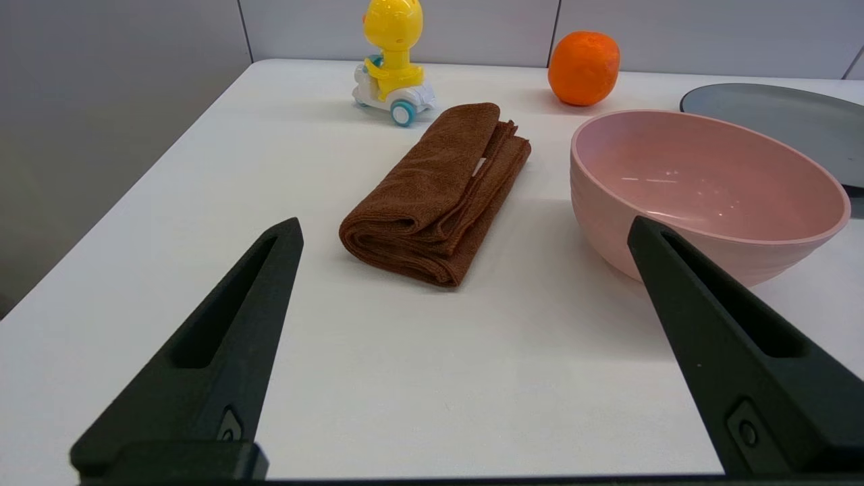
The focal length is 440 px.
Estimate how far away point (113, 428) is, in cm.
6.3
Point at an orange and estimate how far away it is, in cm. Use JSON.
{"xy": [586, 56], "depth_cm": 44.4}
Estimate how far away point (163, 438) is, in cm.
6.1
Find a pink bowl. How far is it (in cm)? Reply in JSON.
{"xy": [682, 169], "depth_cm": 31.7}
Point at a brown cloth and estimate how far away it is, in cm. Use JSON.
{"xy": [412, 230], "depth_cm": 26.0}
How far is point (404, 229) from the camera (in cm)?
26.4
